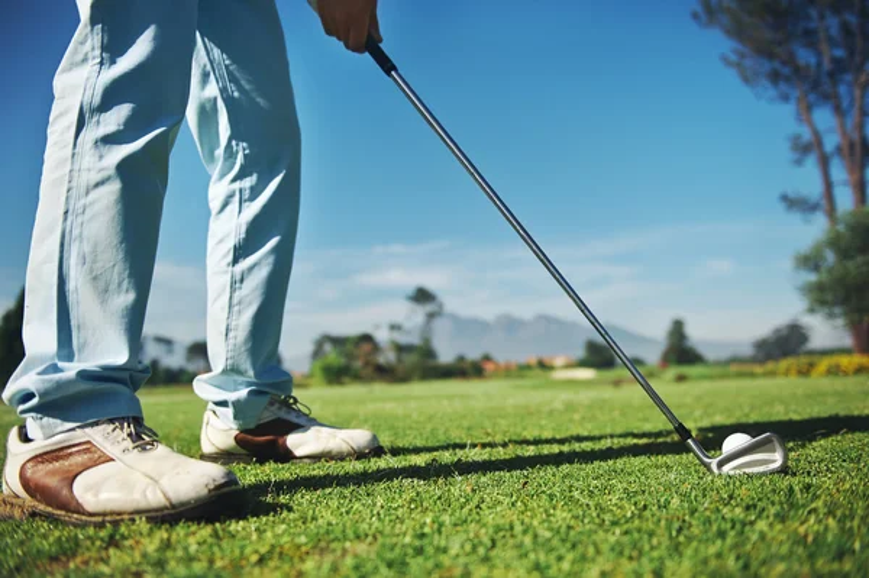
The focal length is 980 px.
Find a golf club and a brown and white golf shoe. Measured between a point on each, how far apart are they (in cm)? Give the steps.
Golf club: pixel (730, 458), depth ≈ 124.0 cm
Brown and white golf shoe: pixel (284, 438), depth ≈ 149.9 cm
Gap across the image ≈ 60.6 cm
Depth gap = 149.9 − 124.0 = 25.9 cm
Total distance = √(gap across the image² + depth gap²) = √(60.6² + 25.9²) = 65.9 cm
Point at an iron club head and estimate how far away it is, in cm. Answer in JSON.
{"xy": [746, 457], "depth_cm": 123.8}
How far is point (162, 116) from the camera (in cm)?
118.5
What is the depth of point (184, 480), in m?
1.036
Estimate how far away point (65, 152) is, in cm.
112.9
